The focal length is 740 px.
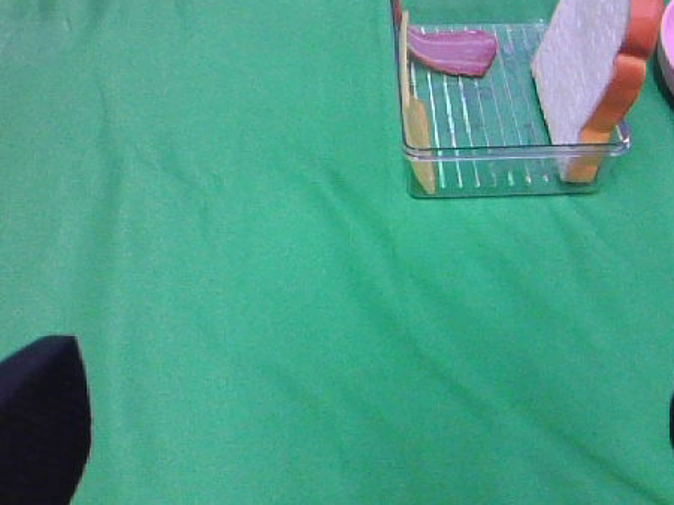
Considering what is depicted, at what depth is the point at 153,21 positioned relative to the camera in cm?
56.7

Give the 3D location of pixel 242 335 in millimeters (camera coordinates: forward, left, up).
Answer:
(409, 51, -44)

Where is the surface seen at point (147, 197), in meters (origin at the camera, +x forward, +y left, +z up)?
(0.467, 0.118, 0.034)

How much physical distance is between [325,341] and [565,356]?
12.9cm

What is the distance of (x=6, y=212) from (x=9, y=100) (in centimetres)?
10.2

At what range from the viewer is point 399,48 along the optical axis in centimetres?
47.8

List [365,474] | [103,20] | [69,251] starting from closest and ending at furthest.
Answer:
[365,474]
[69,251]
[103,20]

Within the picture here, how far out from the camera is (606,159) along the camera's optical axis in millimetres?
426

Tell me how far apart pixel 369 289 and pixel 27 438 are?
12.70 inches

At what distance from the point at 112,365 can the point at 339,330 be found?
120 millimetres

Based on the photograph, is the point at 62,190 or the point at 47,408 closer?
the point at 47,408

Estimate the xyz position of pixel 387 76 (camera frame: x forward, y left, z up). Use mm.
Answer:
(525, -37, 127)

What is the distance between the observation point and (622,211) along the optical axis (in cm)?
44.9

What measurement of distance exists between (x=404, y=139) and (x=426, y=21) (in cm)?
17.4

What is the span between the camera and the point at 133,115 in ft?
1.668

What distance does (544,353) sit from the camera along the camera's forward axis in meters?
0.397

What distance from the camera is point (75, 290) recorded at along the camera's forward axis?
16.91 inches

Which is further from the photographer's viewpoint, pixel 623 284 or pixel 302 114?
pixel 302 114

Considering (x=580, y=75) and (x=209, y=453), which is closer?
(x=209, y=453)

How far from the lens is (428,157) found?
0.428 meters

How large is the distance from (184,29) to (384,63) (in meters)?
0.157

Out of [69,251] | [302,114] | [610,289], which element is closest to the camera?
[610,289]

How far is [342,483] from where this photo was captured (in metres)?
0.363
